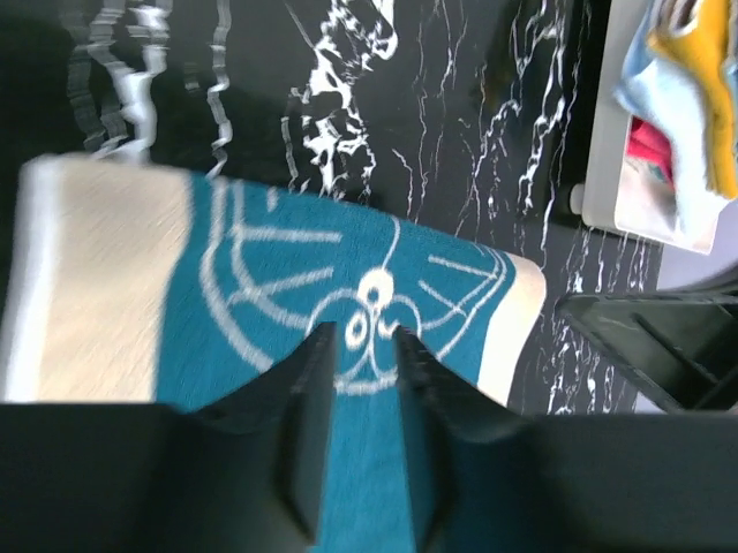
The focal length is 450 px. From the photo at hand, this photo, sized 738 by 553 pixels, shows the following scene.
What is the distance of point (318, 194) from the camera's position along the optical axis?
0.255 metres

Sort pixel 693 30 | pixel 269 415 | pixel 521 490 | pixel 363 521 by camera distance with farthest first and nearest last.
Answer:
pixel 693 30 → pixel 363 521 → pixel 269 415 → pixel 521 490

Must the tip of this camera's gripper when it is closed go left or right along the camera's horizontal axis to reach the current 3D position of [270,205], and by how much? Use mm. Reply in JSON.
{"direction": "left", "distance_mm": 48}

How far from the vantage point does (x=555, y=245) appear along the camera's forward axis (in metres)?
0.440

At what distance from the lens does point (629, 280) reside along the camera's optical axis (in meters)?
0.581

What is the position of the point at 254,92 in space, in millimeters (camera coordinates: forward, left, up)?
(221, 58, 93)

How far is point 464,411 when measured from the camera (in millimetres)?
78

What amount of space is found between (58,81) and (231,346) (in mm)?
131

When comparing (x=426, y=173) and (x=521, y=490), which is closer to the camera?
(x=521, y=490)

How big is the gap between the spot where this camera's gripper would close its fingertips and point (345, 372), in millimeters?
128

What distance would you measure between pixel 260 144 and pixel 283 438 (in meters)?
0.192

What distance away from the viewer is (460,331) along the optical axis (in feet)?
1.116

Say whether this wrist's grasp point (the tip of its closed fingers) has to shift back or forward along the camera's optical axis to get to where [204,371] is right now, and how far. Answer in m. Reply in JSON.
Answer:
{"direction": "forward", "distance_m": 0.065}

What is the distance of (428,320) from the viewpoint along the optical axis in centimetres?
31.4

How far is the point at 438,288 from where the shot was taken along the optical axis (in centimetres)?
31.8

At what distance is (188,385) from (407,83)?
21.9cm

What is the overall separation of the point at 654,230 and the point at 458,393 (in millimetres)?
552

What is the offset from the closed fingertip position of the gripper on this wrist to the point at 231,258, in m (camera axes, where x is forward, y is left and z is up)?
(0.065, 0.065, 0.030)

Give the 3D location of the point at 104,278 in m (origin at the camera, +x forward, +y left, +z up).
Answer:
(0.179, 0.107, 0.001)

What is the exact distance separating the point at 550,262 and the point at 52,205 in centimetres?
40.1

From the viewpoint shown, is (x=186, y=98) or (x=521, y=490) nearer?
(x=521, y=490)

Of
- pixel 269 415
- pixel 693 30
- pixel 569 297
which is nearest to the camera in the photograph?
pixel 269 415

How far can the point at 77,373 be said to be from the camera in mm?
178

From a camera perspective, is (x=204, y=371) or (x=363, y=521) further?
(x=363, y=521)

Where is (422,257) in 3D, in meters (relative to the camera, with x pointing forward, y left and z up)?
(0.301, -0.035, 0.016)

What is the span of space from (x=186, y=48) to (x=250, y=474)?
206 mm

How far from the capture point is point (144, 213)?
18.6cm
